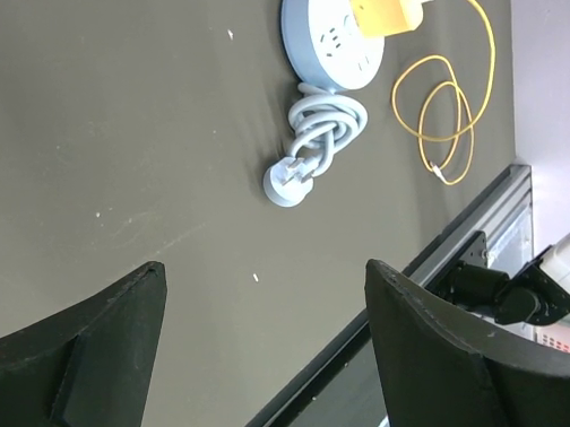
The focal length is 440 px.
What forward distance along the gripper's pointing direction separates the fingertips from the plug at pixel column 290, row 177?
Options: 6.4 in | 17.8 in | 12.6 in | 9.0 in
Answer:
6.4 in
lateral delta fingertips to the plug at pixel column 290, row 177
Answer:
Right by 0.8 in
